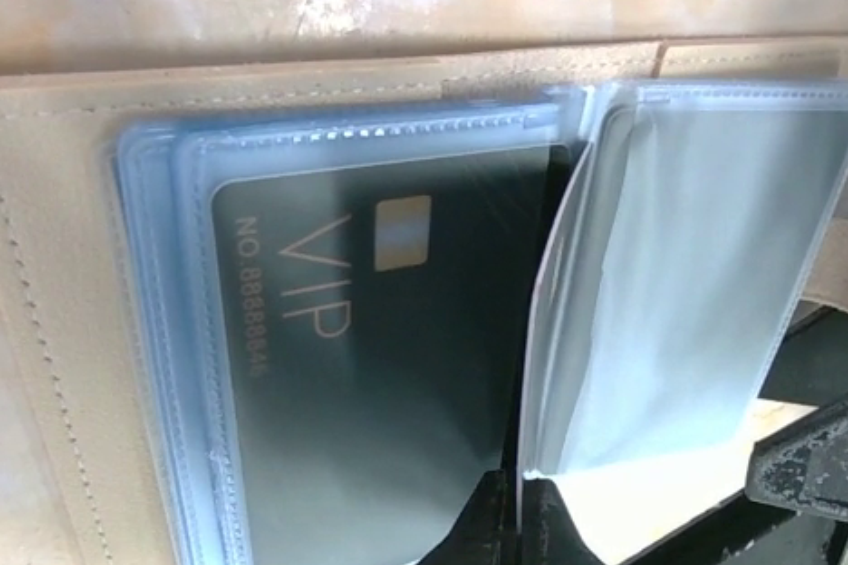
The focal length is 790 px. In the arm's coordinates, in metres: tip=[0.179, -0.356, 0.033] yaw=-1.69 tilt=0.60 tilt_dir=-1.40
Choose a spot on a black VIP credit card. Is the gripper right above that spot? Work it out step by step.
Black VIP credit card: at (377, 256)
Going straight down, the gripper lands at: (468, 442)
Gap right in the image ≈ -0.014 m
Gap up in the image ≈ 0.048 m
Image right, in the arm's axes = (cos(yaw), sin(yaw)) = (cos(-1.69), sin(-1.69)) = (-0.119, -0.993)
Image up, in the arm's axes = (-sin(yaw), cos(yaw)) = (0.993, -0.119)
Move = gap right * image right + gap up * image up = -0.014 * (-0.119, -0.993) + 0.048 * (0.993, -0.119) = (0.049, 0.008) m
New position = tip + move = (0.179, -0.356) + (0.049, 0.008) = (0.228, -0.348) m
Length of the move = sqrt(0.049^2 + 0.008^2) = 0.050 m
Lined up (within 0.02 m)? 0.050 >= 0.02, so no
